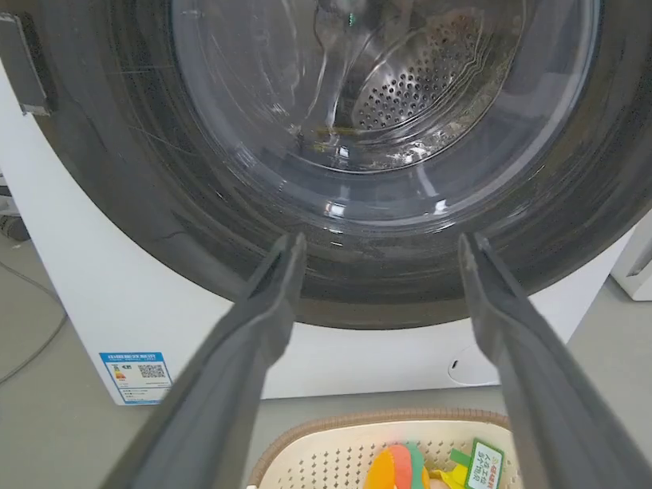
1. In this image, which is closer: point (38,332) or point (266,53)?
Point (266,53)
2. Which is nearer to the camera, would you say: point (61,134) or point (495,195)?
Point (61,134)
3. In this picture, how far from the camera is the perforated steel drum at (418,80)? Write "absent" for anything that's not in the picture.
Around 34 cm
